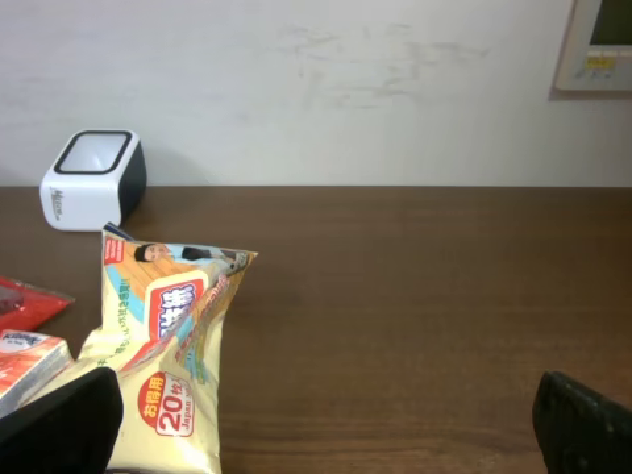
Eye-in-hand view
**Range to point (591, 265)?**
45.3 cm.

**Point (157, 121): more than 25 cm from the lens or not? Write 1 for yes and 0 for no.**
1

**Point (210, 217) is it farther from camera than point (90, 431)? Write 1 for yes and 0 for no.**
1

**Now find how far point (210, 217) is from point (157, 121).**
16.6 cm.

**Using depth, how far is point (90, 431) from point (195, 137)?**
56.1 cm.

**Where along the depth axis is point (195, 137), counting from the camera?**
60.1 cm.

